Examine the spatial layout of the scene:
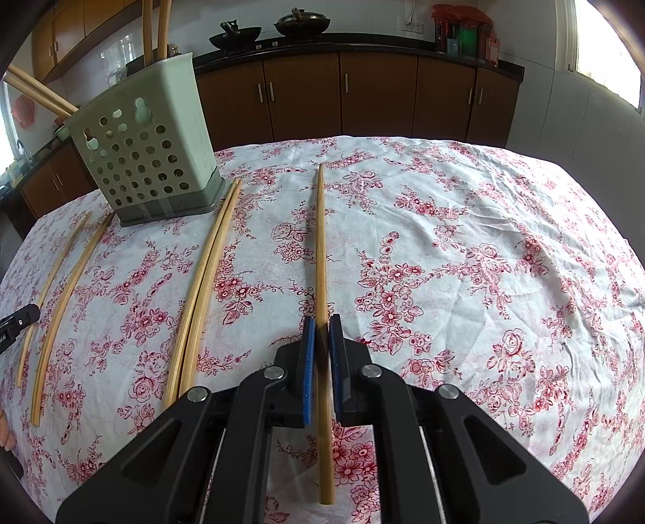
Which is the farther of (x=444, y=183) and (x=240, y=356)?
(x=444, y=183)

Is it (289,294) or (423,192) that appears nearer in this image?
(289,294)

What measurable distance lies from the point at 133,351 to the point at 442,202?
274 mm

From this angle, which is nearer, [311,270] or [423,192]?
[311,270]

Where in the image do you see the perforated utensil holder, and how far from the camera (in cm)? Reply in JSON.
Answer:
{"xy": [149, 149], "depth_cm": 15.4}

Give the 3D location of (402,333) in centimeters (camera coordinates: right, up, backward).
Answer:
(4.4, -3.9, -12.7)

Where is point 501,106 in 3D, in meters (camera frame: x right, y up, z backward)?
(1.131, 0.980, -1.028)

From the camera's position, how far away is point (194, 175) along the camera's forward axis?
0.184 m

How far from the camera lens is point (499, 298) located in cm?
13.4

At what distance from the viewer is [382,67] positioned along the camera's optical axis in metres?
0.960

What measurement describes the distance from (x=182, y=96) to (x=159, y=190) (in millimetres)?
90

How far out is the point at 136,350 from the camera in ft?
0.402

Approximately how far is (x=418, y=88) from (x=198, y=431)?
4.917 feet

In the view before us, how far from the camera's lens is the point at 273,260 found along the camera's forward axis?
6.62 inches

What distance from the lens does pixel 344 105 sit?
112.9 cm

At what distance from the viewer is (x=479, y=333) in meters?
0.121

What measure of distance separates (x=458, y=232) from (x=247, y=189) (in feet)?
0.642

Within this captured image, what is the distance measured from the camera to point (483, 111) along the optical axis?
3.538 feet
